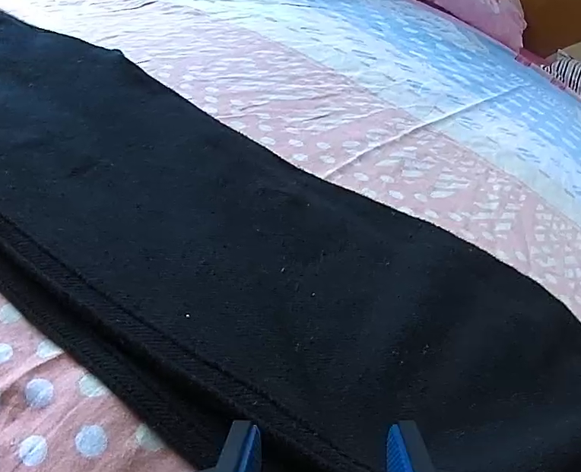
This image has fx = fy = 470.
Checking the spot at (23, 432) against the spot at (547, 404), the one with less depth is the spot at (23, 432).
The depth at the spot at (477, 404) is 16.0 cm.
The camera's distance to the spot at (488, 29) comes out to 126.1 cm.
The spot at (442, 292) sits 20.3 cm from the camera.
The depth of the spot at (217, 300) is 17.0 cm.
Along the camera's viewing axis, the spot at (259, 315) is 17.1 cm out.
